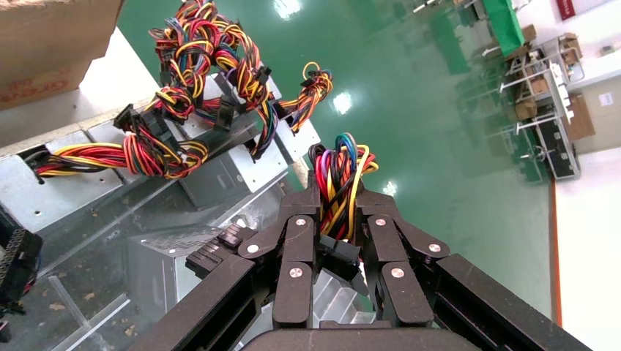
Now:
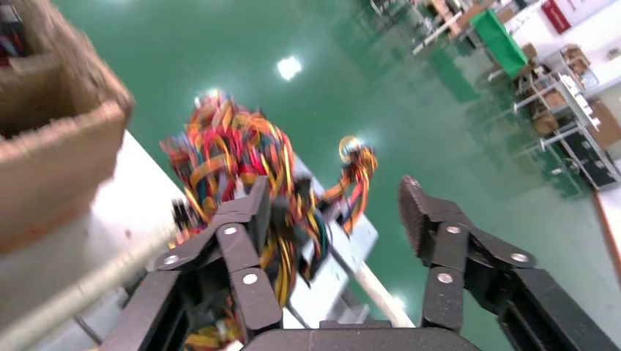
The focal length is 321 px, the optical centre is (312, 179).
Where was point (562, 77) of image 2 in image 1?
[552, 65]
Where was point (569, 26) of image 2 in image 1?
[573, 14]
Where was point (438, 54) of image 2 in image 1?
[439, 18]
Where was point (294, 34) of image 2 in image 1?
out of view
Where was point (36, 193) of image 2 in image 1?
[42, 49]
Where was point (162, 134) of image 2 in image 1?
[147, 46]
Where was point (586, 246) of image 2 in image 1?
[532, 227]
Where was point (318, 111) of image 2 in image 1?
[307, 53]
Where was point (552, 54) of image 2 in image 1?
[550, 40]
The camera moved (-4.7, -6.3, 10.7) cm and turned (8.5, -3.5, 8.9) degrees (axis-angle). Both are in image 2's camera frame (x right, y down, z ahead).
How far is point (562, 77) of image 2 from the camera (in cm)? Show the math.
Same point in image 1: (552, 65)
Lens distortion: small
With the camera's turn undone = (552, 65) rotated by (-8.5, 3.5, -8.9) degrees = (554, 76)
Shift in x = 554 − 562 = -8 px, too small to triangulate
Depth by eye ≈ 489.0 cm
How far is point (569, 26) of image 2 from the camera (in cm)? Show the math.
Same point in image 1: (573, 14)
Lens distortion: small
With the camera's turn undone = (573, 14) rotated by (-8.5, 3.5, -8.9) degrees = (562, 26)
Shift in x = 562 − 569 = -7 px, too small to triangulate
Depth by eye ≈ 497.5 cm
